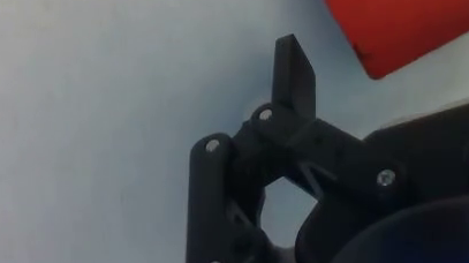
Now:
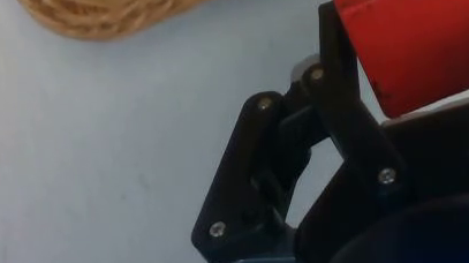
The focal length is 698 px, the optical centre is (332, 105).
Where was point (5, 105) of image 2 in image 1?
out of view
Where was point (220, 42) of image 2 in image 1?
out of view
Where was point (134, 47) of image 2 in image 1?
out of view
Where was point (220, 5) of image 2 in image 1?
out of view
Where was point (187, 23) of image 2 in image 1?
out of view
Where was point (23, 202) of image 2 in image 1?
out of view
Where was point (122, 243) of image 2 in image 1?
out of view
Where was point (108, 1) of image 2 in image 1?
out of view
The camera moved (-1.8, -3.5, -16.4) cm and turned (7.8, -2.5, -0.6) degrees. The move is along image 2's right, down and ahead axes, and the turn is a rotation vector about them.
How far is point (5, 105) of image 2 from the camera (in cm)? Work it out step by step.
Match in image 1: out of view, so can't triangulate
Depth ≈ 39.5 cm
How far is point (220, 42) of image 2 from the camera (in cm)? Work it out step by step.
Match in image 1: out of view, so can't triangulate
Depth ≈ 40.1 cm
